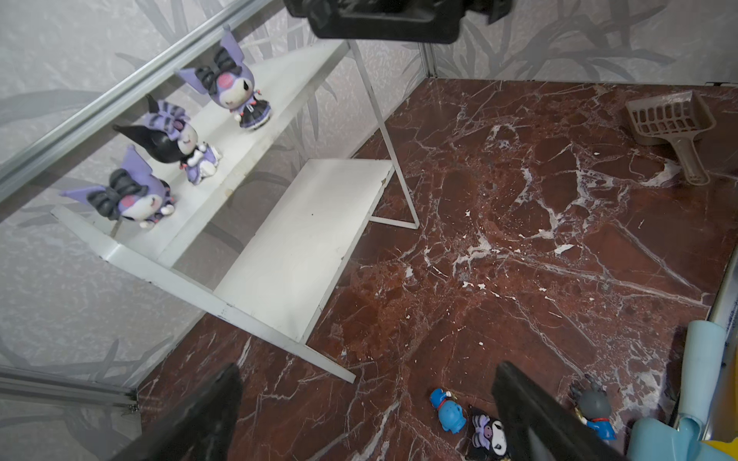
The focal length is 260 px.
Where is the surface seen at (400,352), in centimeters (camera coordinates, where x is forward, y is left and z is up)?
(40.8, -5.1, -18.2)

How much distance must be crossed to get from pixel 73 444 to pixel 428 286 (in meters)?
0.701

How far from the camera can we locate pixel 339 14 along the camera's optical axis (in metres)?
0.124

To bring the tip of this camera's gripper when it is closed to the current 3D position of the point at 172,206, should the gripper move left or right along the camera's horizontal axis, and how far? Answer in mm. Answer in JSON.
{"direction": "left", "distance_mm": 153}

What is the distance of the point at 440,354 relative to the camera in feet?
1.264

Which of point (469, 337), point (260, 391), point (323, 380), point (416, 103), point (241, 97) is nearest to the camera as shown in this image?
point (241, 97)

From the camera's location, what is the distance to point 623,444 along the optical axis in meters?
0.272

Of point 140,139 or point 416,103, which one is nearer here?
point 140,139

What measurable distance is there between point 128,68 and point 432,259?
608 mm

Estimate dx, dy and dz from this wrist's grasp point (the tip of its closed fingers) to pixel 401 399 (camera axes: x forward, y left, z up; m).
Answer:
(0.278, -0.050, -0.178)

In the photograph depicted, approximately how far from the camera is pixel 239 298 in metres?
0.374

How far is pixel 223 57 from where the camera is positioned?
19.5 cm

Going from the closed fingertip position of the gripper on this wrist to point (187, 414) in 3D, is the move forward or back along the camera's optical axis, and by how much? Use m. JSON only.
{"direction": "back", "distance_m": 0.025}

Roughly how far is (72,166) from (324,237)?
0.448 meters

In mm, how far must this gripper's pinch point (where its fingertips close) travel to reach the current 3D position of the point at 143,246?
195

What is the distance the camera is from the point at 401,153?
2.243 ft

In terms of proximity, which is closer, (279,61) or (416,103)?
(279,61)

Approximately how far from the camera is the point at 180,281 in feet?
0.600

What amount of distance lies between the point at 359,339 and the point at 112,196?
372 millimetres

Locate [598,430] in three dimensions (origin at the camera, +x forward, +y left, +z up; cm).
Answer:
(26.9, -24.0, -19.5)

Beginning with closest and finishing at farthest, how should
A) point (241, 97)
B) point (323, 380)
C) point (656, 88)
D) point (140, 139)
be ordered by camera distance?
point (140, 139), point (241, 97), point (323, 380), point (656, 88)

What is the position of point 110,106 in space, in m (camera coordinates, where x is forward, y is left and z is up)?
(0.414, 0.413, 0.185)

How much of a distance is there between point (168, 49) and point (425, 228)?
54.0cm

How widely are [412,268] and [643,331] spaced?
0.307m

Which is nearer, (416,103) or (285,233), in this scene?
(285,233)

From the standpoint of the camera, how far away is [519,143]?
552 mm

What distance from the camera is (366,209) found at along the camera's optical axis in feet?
1.236
